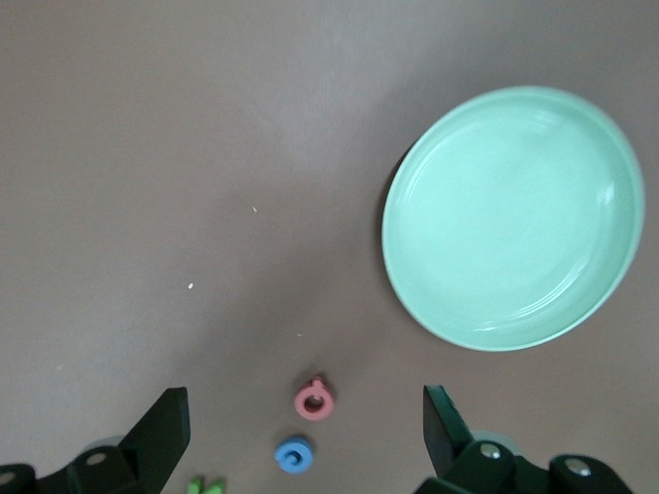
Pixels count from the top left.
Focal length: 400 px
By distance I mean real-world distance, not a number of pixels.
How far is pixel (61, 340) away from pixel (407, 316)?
28.7 cm.
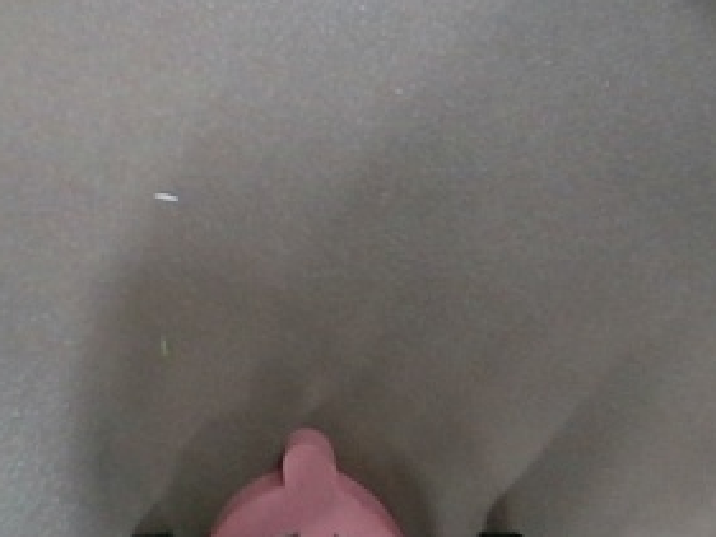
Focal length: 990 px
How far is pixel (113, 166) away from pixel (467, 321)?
5.7 cm.
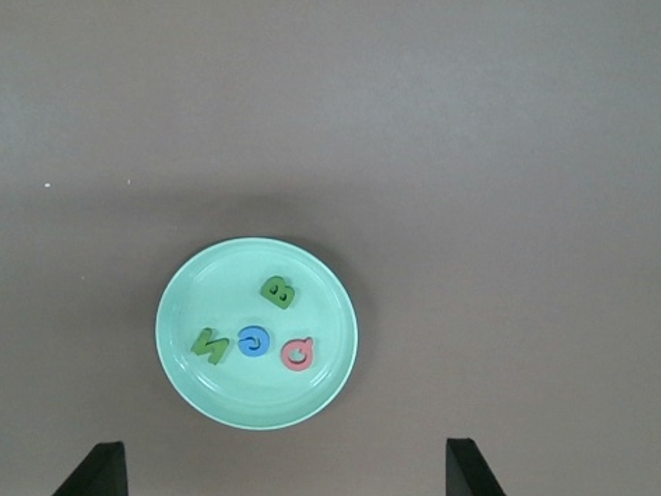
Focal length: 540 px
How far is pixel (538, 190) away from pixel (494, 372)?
18.9 cm.
